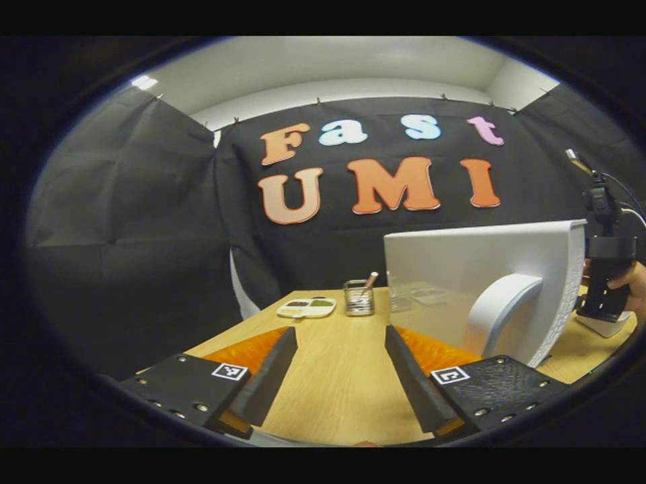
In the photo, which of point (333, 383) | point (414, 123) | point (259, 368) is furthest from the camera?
point (414, 123)

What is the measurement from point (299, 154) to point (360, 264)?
0.671 m

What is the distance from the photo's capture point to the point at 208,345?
0.369 meters

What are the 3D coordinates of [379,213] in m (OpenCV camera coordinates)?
(0.242, -0.141, 0.888)

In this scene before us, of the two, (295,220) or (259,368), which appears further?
(295,220)

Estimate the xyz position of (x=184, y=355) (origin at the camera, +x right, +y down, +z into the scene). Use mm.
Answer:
(-74, 65, 79)

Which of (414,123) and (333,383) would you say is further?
(414,123)

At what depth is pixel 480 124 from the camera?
28.19 inches

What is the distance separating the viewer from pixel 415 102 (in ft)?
2.851

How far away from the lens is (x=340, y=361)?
1.049 ft

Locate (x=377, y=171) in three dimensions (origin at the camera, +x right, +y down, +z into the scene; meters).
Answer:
(0.233, -0.358, 0.878)

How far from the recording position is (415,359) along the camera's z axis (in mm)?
92

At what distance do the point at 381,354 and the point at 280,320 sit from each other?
0.326 m

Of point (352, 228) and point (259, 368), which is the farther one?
point (352, 228)

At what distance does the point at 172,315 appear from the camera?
0.682 meters

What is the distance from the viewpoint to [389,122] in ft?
2.937

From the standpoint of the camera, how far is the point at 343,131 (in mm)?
942

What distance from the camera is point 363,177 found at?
89.4cm

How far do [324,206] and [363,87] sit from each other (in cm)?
108.0

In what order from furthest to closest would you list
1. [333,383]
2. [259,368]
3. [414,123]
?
1. [414,123]
2. [333,383]
3. [259,368]

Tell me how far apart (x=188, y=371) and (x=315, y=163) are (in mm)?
1015

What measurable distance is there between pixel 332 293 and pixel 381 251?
29.6 centimetres

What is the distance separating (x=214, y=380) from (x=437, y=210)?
3.186 feet
